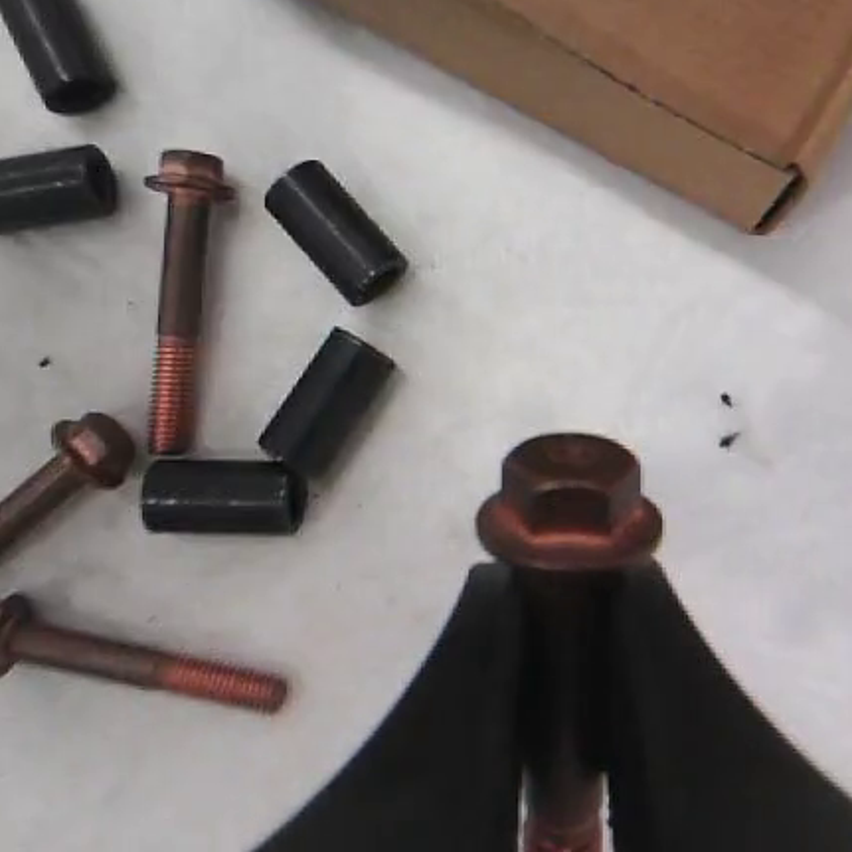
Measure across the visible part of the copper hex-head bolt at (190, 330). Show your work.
Actual size ~ 6.6 cm
Endpoints: (188, 150), (192, 441)
Size in pixels = sqrt((192 - 188)**2 + (441 - 150)**2) = 291 px
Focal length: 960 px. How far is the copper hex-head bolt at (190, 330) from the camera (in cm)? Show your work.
Distance from the camera = focal length * actual size / size in pixels = 960 * 6.6 / 291 = 21.8 cm
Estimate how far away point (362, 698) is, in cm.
22.3
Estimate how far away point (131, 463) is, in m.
0.223
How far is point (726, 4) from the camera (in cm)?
22.3
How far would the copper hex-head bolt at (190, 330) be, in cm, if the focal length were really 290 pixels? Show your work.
Distance from the camera = focal length * actual size / size in pixels = 290 * 6.6 / 291 = 6.6 cm
